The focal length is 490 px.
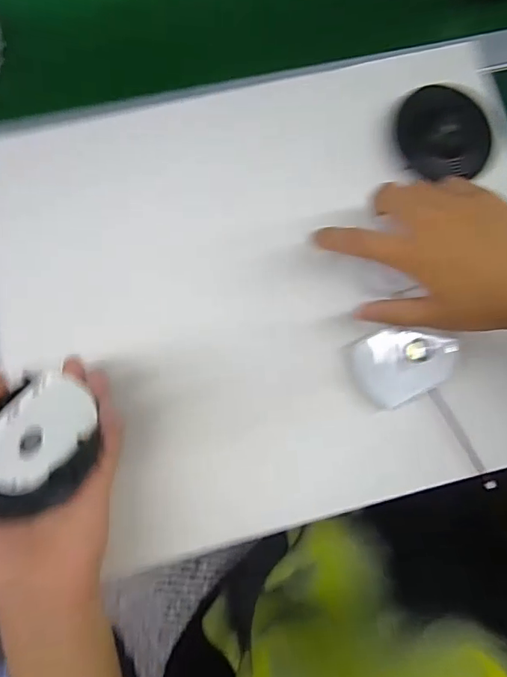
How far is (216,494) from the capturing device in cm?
42.7

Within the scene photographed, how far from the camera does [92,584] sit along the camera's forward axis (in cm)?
33.8

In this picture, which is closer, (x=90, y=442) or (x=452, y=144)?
(x=90, y=442)

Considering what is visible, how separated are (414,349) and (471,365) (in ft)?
0.407

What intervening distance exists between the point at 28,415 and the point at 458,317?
31.0cm

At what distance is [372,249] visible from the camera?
13.96 inches

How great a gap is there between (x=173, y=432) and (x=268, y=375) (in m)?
0.094

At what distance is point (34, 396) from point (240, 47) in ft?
1.856

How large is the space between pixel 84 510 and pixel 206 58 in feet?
2.065

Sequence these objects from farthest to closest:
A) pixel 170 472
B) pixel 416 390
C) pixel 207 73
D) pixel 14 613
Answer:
pixel 207 73 > pixel 170 472 > pixel 416 390 > pixel 14 613

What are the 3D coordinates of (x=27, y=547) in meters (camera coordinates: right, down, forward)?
(-0.140, 0.129, 0.327)

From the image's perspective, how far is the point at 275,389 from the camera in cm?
43.8

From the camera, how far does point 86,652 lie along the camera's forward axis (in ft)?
1.076

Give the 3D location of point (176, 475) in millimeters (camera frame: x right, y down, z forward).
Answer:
(-64, 114, 428)

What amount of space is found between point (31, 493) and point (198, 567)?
0.922 feet

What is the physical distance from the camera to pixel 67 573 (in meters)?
0.327

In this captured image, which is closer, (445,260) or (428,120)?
(445,260)

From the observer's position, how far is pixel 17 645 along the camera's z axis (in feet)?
1.062

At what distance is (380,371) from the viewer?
1.298ft

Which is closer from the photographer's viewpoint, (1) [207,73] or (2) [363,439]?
(2) [363,439]

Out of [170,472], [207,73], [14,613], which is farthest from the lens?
[207,73]

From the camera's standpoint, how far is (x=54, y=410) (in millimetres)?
356

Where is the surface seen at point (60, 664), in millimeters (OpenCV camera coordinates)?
(-116, 195, 323)
